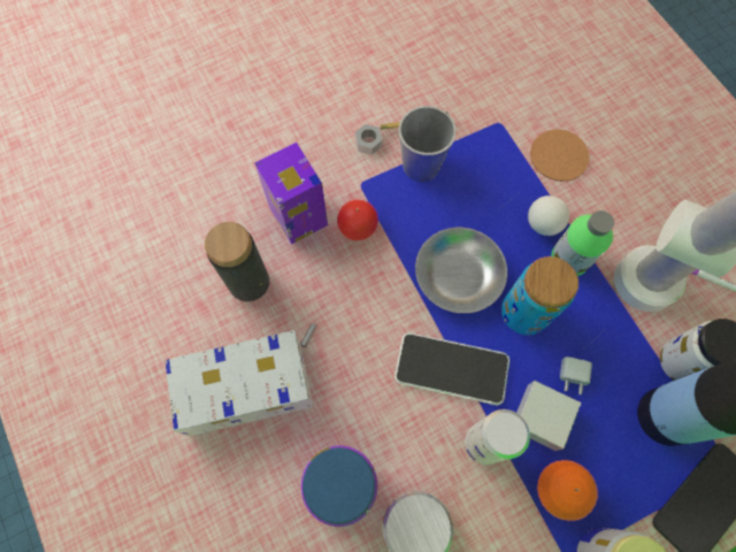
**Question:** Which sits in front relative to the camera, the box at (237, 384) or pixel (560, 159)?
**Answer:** the box at (237, 384)

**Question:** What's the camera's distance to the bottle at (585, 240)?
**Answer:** approximately 78.9 cm

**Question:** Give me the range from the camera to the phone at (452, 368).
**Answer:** approximately 82.5 cm

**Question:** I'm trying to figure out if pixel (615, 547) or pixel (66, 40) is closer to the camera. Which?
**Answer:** pixel (615, 547)

